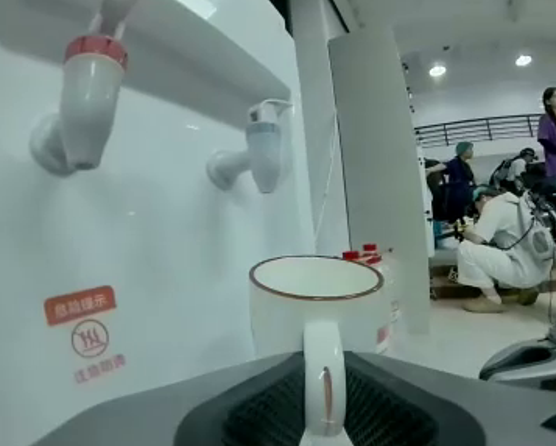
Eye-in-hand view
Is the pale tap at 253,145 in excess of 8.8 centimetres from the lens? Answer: Yes.
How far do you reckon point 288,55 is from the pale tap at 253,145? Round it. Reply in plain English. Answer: roughly 16 centimetres
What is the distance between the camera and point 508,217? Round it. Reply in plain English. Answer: 97 centimetres from the camera.
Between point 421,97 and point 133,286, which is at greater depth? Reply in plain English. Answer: Point 421,97, I'd say.
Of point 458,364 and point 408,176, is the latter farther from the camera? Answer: Yes.
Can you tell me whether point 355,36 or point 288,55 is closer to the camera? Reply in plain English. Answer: It looks like point 288,55 is nearer.
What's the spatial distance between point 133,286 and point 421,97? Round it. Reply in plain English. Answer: About 863 centimetres, straight-line.
